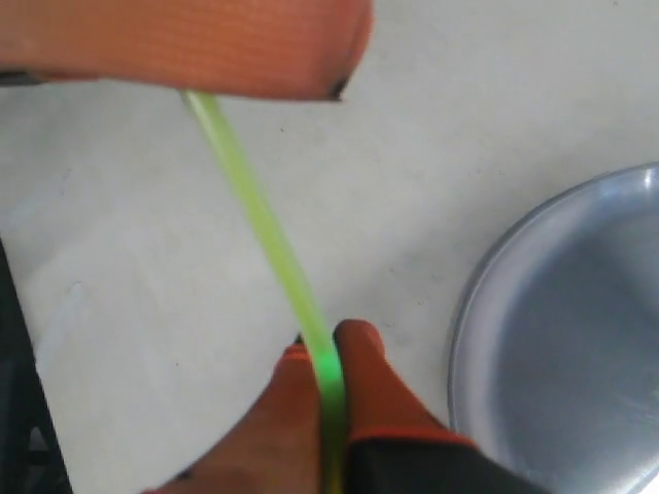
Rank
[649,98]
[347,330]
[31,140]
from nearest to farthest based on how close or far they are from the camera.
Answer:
[347,330] < [649,98] < [31,140]

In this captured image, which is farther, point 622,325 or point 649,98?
point 649,98

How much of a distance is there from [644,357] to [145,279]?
1.003 feet

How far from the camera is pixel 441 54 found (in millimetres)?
358

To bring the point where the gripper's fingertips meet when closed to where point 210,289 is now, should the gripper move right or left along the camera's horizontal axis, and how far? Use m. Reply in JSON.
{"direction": "left", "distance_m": 0.080}

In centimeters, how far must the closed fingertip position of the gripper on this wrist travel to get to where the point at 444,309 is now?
18.7

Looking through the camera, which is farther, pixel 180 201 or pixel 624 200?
pixel 180 201

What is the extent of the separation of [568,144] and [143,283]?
11.55 inches

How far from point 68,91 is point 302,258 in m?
0.281

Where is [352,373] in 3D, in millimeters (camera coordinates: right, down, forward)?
(5, 27, 93)

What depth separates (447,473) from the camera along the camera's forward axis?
63 millimetres

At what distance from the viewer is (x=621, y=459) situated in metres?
0.245

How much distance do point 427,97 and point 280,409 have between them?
0.302 m

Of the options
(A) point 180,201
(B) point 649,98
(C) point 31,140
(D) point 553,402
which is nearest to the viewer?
(D) point 553,402

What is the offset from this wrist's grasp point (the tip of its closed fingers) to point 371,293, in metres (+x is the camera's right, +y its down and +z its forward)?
(0.025, 0.007, 0.189)

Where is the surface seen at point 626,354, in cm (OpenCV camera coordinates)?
(15.1, 6.5, 25.9)

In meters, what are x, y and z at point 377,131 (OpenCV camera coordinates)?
(0.034, -0.066, 0.349)

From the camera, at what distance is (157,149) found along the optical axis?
39.9cm

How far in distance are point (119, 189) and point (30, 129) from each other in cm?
12.7

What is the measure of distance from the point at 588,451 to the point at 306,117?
0.873 ft

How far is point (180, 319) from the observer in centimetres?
34.0

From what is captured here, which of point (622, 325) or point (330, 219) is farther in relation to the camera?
point (330, 219)

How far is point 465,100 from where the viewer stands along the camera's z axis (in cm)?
33.9

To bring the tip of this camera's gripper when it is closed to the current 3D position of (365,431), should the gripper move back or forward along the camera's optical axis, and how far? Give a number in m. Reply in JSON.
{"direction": "back", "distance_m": 0.046}

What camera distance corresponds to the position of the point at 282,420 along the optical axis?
7.7 cm

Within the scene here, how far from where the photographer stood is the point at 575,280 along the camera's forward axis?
10.89 inches

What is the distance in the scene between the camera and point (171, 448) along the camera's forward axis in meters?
0.311
